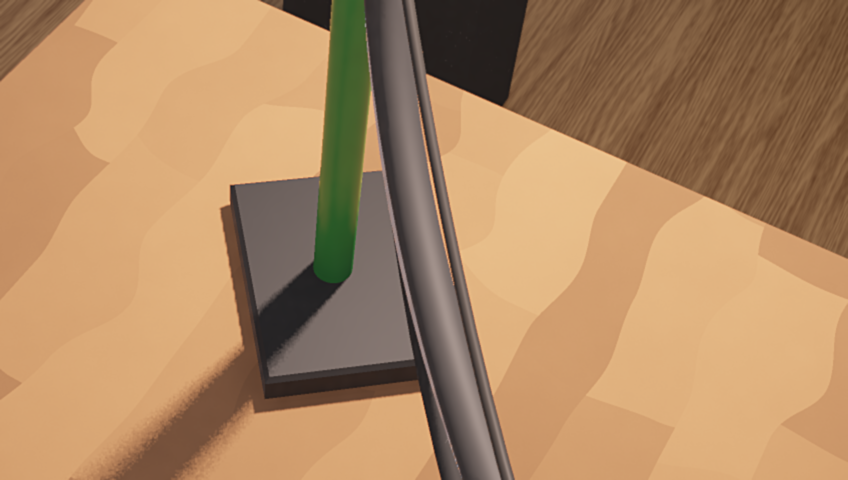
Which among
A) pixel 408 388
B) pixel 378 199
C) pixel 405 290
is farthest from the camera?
pixel 378 199

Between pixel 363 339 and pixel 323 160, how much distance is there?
0.268 feet

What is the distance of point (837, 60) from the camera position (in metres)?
2.15

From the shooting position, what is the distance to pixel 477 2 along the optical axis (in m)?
1.69

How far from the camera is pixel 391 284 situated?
642 millimetres

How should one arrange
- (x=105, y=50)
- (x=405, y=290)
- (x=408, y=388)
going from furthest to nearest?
(x=105, y=50) → (x=408, y=388) → (x=405, y=290)

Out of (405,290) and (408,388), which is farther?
(408,388)

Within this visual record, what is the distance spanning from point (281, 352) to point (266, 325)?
15 millimetres

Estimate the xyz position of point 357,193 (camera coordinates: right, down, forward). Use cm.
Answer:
(-2.6, -1.8, 60.0)

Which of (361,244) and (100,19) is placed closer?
(361,244)

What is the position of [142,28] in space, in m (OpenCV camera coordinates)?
(-0.138, -0.104, 0.745)

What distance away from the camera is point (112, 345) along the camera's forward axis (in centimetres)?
62.7

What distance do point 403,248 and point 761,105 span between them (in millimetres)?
1692

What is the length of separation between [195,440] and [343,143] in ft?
0.44

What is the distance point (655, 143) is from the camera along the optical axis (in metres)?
2.01

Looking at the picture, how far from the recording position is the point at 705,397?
2.100 ft

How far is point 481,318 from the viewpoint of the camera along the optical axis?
0.65 m

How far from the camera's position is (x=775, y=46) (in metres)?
2.15

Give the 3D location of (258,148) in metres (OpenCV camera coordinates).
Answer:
(-0.077, -0.042, 0.703)

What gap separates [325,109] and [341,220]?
2.29 inches

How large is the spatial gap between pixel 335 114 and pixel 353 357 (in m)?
0.11

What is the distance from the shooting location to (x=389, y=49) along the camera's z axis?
1.552 feet
